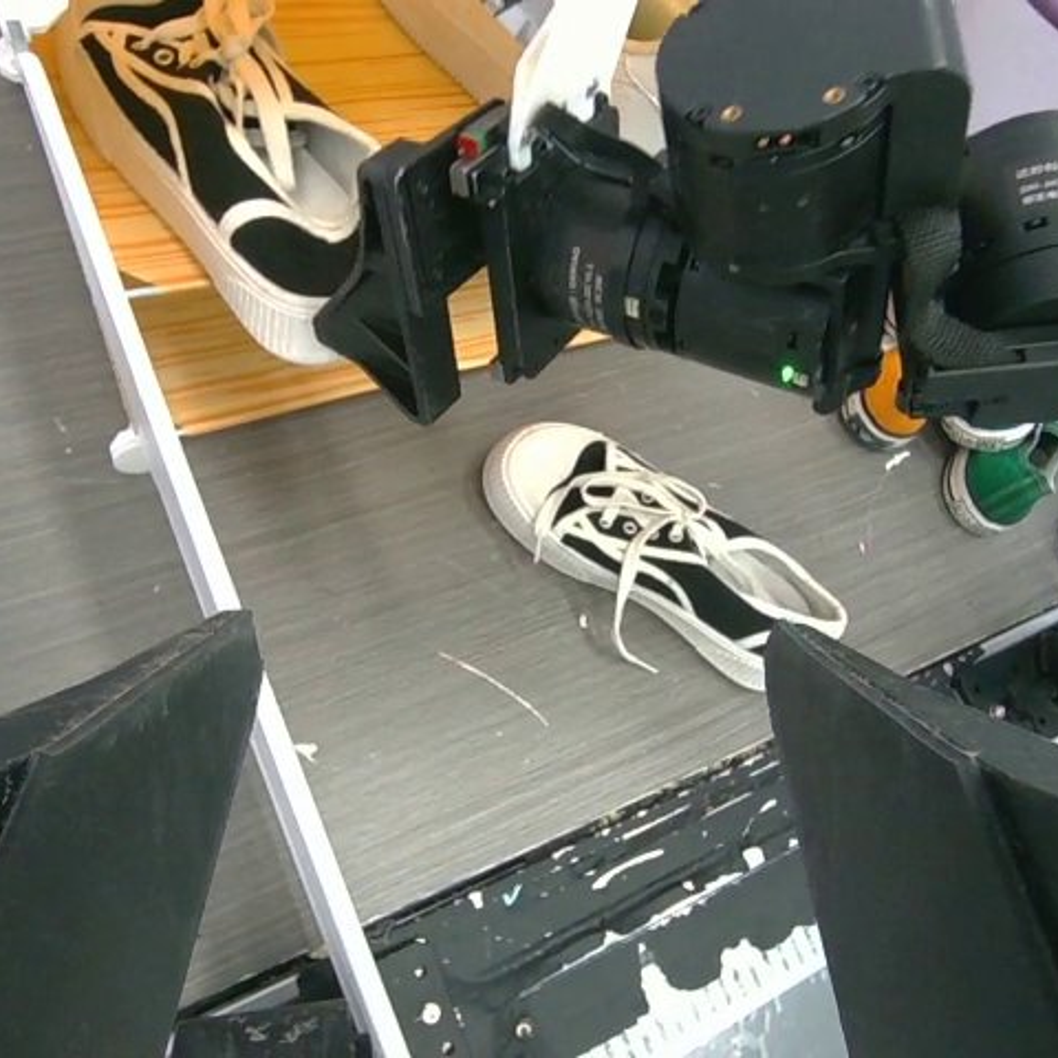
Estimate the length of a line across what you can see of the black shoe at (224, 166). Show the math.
Real size ≈ 9.1 cm
Endpoints: (159, 215), (319, 97)
Apparent size = sqrt((319 - 159)^2 + (215 - 97)^2) = 199 px
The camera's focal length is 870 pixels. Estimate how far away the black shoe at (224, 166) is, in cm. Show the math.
Distance from the camera = focal length * real size / apparent size = 870 * 9.1 / 199 = 39.8 cm
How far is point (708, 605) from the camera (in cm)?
52.8
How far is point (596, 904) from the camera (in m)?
0.500
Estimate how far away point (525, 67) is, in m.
0.255
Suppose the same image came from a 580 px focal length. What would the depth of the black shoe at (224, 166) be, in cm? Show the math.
Distance from the camera = focal length * real size / apparent size = 580 * 9.1 / 199 = 26.5 cm
